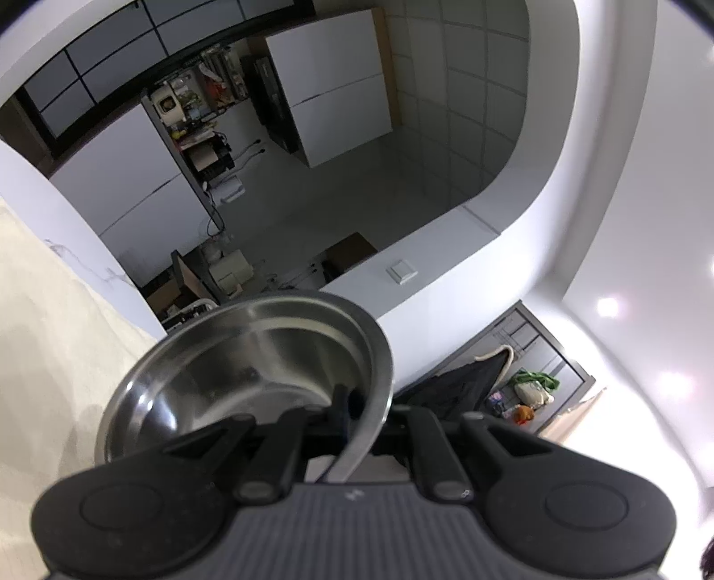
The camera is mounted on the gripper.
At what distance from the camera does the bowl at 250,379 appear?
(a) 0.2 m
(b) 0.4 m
(a)
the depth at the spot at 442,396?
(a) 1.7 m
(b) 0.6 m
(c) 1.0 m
(a)
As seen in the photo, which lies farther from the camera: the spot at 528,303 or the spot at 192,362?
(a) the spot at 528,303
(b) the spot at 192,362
(a)
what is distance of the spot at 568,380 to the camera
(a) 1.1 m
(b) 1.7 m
(b)
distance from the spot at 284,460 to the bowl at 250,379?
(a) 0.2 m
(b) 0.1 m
(b)
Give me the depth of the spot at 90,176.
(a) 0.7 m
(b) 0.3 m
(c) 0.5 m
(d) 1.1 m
(d)
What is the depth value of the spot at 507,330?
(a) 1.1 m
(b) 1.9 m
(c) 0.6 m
(b)
